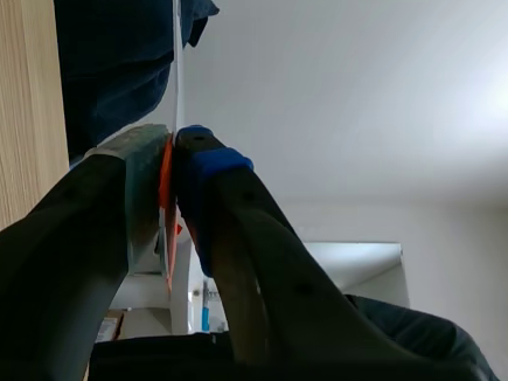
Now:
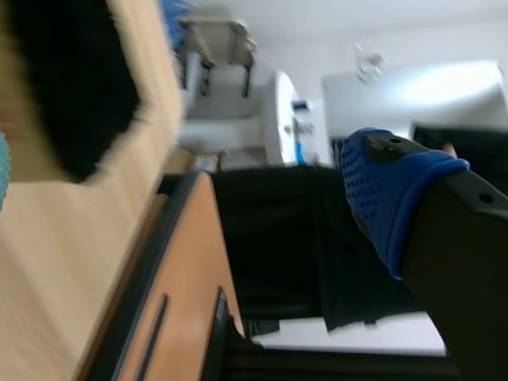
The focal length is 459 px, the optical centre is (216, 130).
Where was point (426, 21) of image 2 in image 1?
[338, 198]
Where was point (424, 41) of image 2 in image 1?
[335, 215]
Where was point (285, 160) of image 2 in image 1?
[191, 330]
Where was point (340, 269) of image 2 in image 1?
out of view
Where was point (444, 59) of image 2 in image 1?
[353, 235]
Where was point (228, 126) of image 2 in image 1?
[135, 283]
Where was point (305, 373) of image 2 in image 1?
out of view
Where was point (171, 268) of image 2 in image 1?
out of view
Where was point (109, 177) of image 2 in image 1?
out of view
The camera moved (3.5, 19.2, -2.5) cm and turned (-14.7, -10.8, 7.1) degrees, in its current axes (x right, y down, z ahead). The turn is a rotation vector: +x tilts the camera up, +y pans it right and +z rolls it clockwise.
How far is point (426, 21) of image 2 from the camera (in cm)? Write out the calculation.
Match in image 1: (338, 198)
Lens distortion: small
Corrected for the turn = (338, 198) rotated by (14.7, 10.8, -7.1) degrees = (437, 58)
Shift in y = 58 − 21 = 37 px
Pixels from centre = 58 − 130 = -72 px
Depth = (focal length × move down − pixels from centre × move ahead) ÷ shift = (459 × 19.2 − (-72) × (-2.5)) ÷ 37 = (8812.8 − 180) ÷ 37 = 8632.8 ÷ 37 = 233.3 cm
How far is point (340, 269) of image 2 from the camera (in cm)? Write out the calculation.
Match in image 1: out of view, so can't triangulate
Estimated depth ≈ 101.9 cm
